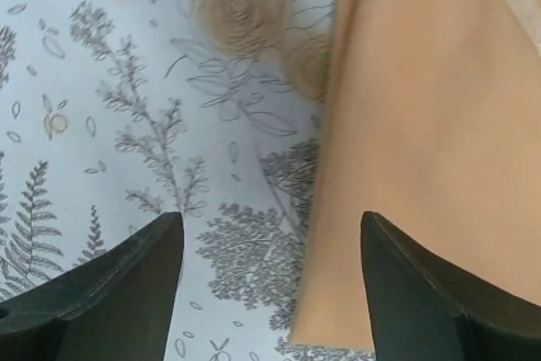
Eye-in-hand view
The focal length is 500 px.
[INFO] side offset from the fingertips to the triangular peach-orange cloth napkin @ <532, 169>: 112 mm to the right
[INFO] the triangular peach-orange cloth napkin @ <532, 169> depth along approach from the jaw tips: 54 mm
